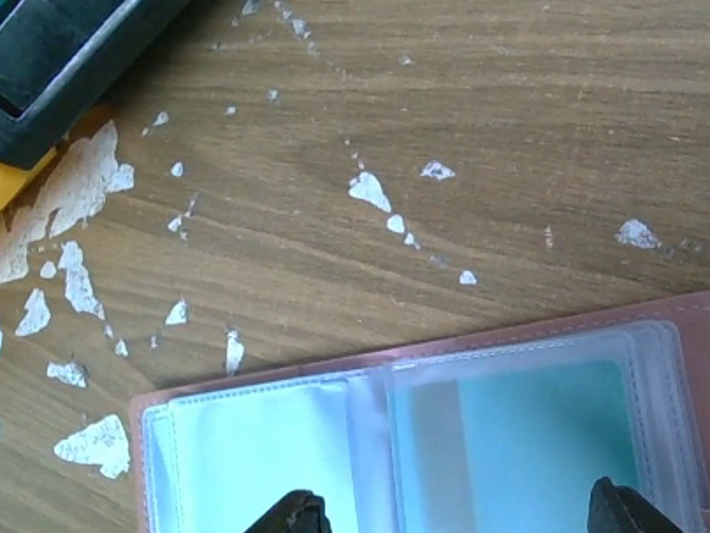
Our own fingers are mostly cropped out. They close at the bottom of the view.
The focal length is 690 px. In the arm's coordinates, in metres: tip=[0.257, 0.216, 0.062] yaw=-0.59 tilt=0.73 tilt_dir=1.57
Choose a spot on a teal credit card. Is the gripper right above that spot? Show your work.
Teal credit card: at (499, 454)
Where the gripper would land: (546, 490)
Offset right in the image ~ -0.009 m
Offset up in the image ~ 0.006 m
Image right, in the arm's axes = (cos(yaw), sin(yaw)) = (cos(-0.59), sin(-0.59)) = (0.831, -0.556)
Image up, in the arm's axes = (-sin(yaw), cos(yaw)) = (0.556, 0.831)
Move = offset right * image right + offset up * image up = -0.009 * (0.831, -0.556) + 0.006 * (0.556, 0.831) = (-0.004, 0.010) m
Goal = tip + move = (0.257, 0.216) + (-0.004, 0.010) = (0.253, 0.226) m
Distance to move = sqrt((-0.004)**2 + 0.010**2) = 0.011 m
Lined up (within 0.02 m)? 0.011 < 0.02, so yes
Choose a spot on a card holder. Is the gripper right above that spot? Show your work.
Card holder: at (452, 454)
Where the gripper would land: (546, 490)
Offset right in the image ~ -0.021 m
Offset up in the image ~ 0.006 m
Image right, in the arm's axes = (cos(yaw), sin(yaw)) = (cos(-0.59), sin(-0.59)) = (0.831, -0.556)
Image up, in the arm's axes = (-sin(yaw), cos(yaw)) = (0.556, 0.831)
Move = offset right * image right + offset up * image up = -0.021 * (0.831, -0.556) + 0.006 * (0.556, 0.831) = (-0.014, 0.017) m
Goal = tip + move = (0.257, 0.216) + (-0.014, 0.017) = (0.243, 0.233) m
Distance to move = sqrt((-0.014)**2 + 0.017**2) = 0.022 m
Lined up (within 0.02 m)? 0.022 >= 0.02, so no
